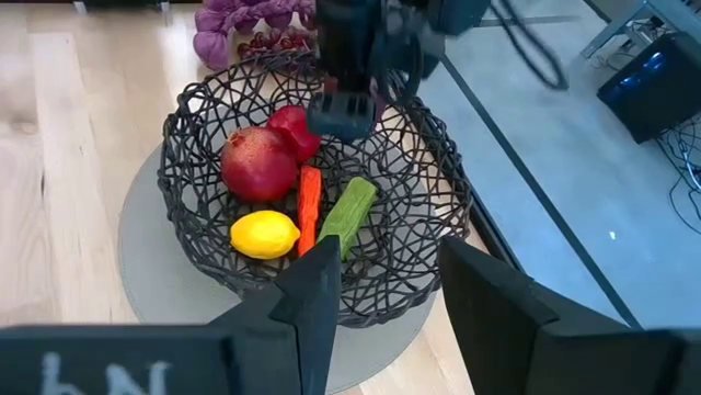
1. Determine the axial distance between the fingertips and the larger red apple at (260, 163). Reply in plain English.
256 millimetres along the approach axis.
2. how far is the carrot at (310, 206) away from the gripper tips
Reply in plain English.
roughly 296 millimetres
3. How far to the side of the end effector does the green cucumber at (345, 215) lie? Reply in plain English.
17 millimetres to the left or so.
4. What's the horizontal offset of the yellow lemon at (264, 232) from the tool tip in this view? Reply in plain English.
For the yellow lemon at (264, 232): 98 millimetres to the left.
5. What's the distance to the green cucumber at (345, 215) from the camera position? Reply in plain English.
395 millimetres or so.
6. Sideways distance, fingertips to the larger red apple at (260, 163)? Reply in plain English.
About 104 millimetres to the left.
